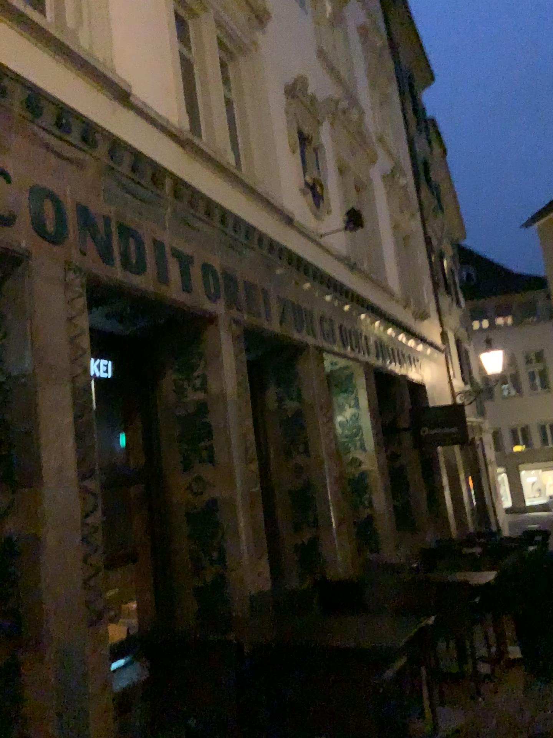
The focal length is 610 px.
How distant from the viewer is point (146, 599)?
460 cm

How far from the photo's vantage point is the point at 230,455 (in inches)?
179

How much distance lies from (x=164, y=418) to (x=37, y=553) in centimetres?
186

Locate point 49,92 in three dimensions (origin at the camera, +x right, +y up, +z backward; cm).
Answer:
(-127, 151, -344)

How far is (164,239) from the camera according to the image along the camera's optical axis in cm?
424

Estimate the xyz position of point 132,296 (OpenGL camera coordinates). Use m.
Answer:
(-0.92, 0.41, -3.91)

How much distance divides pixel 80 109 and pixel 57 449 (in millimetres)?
2051

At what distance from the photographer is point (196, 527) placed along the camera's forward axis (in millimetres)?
4445

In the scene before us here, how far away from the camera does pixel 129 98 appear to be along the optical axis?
4.09 metres

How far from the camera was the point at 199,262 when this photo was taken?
4.55 meters

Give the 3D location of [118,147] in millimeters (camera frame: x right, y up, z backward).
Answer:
(-1017, 1384, -3949)

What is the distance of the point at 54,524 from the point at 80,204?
1.79m

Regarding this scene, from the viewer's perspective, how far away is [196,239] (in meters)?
4.57

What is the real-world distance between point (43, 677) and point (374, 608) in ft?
7.77

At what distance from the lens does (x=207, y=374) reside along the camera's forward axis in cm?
457

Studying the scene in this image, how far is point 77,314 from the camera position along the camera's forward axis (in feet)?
11.0
